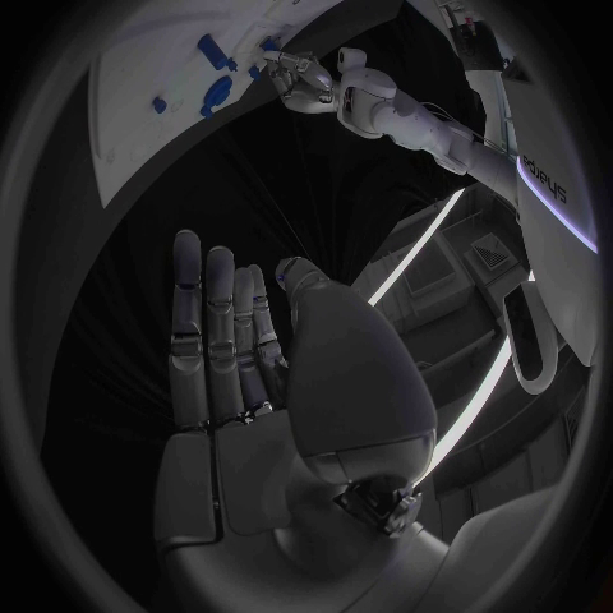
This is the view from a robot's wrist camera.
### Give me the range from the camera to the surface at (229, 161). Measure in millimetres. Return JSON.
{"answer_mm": 407}

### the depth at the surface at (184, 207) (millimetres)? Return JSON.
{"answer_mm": 353}

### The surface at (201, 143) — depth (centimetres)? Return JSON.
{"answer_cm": 32.5}

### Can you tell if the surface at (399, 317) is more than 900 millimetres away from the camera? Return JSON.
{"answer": true}

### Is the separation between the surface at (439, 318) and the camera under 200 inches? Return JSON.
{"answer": true}

